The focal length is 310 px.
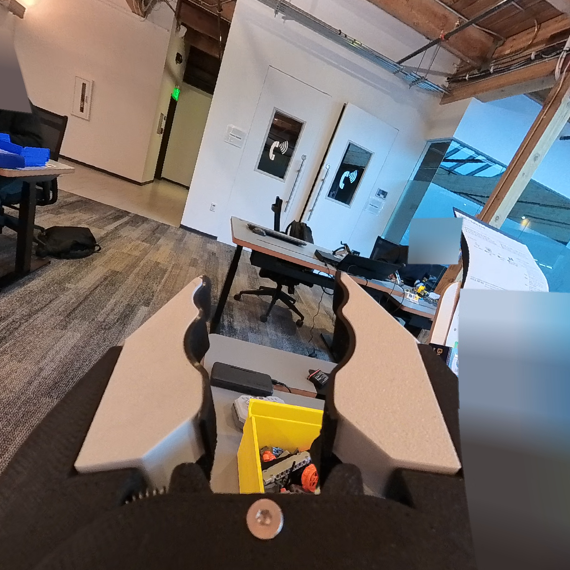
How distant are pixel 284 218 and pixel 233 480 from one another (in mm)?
4589

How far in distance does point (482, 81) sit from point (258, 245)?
403.5 centimetres

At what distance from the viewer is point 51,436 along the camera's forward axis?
0.063 metres

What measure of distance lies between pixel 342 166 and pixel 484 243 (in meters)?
4.233

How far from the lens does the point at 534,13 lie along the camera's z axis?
132.53 inches

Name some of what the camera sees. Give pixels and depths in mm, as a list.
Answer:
- office chair (276, 294): 2901 mm
- grey table (224, 454): 457 mm
- black box (240, 378): 619 mm

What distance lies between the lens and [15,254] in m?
2.175

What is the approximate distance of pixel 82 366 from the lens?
4.761 feet

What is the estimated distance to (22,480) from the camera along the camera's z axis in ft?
0.181

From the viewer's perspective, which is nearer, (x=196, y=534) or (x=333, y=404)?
(x=196, y=534)

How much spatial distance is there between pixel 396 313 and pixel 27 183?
97.86 inches

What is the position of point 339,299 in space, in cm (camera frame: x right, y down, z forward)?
(2.0, 0.6, 11.7)

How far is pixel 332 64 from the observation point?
425.5cm

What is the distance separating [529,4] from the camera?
3.278 meters

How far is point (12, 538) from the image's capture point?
0.155 feet

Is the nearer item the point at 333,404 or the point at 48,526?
the point at 48,526

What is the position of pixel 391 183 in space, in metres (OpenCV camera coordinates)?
(1.643, -1.565, 4.986)
